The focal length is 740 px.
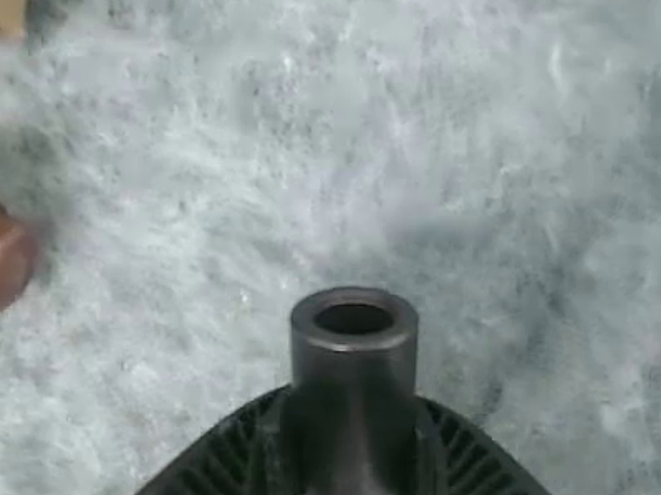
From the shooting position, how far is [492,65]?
13.3 centimetres

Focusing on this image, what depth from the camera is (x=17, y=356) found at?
0.137 m

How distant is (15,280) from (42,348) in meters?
0.015

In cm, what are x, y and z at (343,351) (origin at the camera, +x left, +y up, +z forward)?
(-0.2, -1.5, 10.3)

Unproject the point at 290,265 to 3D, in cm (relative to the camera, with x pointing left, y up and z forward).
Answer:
(0.7, -0.3, 13.5)

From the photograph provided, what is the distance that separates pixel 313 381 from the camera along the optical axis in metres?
0.108

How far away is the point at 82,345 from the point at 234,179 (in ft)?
0.131

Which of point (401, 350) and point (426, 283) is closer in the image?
point (401, 350)

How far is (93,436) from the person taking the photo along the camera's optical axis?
0.447 ft

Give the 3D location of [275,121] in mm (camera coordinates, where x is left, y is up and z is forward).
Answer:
(9, 22, 135)

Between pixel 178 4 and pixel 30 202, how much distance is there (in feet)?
0.141

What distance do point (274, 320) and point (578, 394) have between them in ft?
0.189

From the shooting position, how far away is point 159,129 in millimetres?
136

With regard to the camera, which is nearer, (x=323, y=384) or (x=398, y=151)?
(x=323, y=384)

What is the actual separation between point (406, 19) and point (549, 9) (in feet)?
0.083

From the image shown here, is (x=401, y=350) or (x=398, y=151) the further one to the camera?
(x=398, y=151)

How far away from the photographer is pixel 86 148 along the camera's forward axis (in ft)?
0.447

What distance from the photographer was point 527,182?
13.3 cm

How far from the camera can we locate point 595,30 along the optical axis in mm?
132

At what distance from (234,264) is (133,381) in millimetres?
28

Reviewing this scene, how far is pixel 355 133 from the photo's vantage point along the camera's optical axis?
0.134 meters
